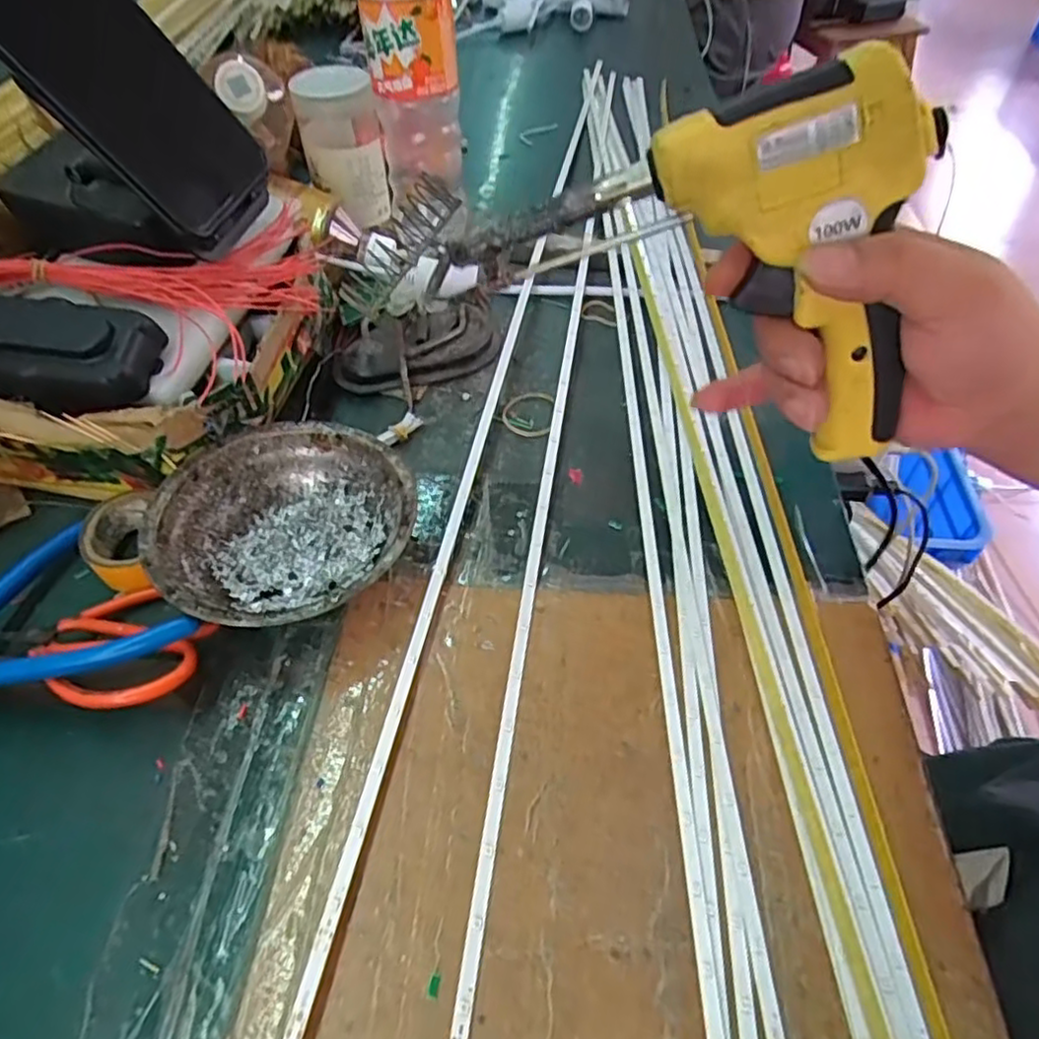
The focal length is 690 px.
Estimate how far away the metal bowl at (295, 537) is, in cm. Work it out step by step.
Edges: (140, 527), (414, 527)
Real size ≈ 14.0 cm
Apparent size = 414 - 140 = 274 px
Depth = focal length * real size / apparent size = 690 * 14.0 / 274 = 35.3 cm
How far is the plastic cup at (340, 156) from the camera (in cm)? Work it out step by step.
Edges: (325, 65), (362, 228)
Real size ≈ 12.8 cm
Apparent size = sqrt((362 - 325)^2 + (228 - 65)^2) = 167 px
Depth = focal length * real size / apparent size = 690 * 12.8 / 167 = 52.9 cm
